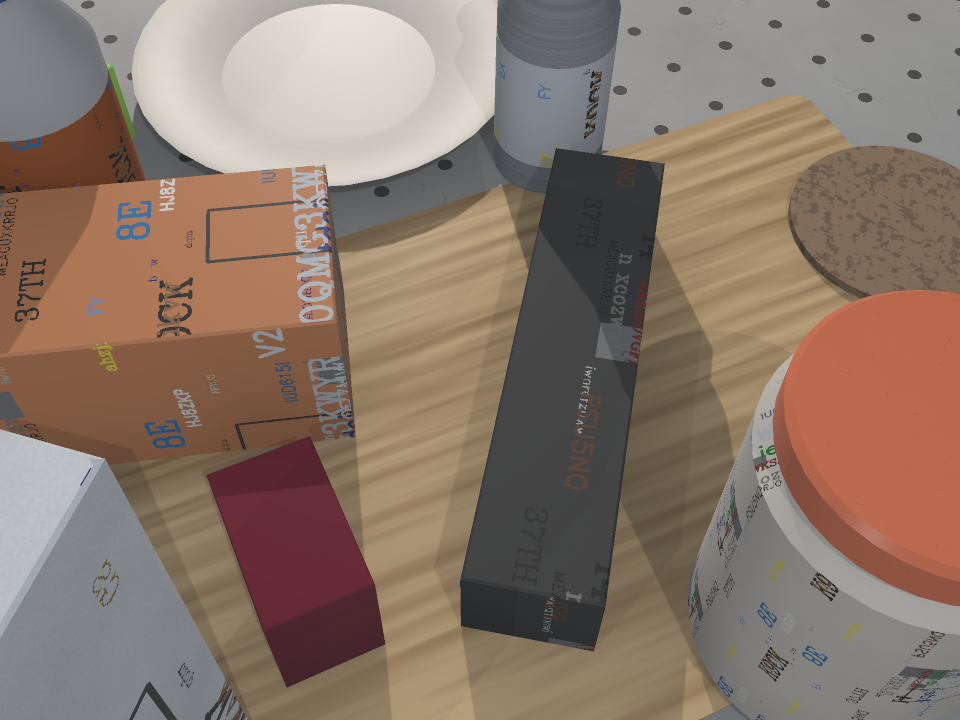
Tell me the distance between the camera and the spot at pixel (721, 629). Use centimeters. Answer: 30 centimeters.
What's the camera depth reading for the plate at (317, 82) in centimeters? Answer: 49 centimeters.
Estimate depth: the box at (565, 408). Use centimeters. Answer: 34 centimeters.
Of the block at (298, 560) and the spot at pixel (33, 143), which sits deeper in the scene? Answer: The spot at pixel (33, 143).
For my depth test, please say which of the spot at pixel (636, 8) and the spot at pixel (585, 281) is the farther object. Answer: The spot at pixel (636, 8).
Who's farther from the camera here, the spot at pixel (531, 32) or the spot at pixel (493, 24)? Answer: The spot at pixel (493, 24).
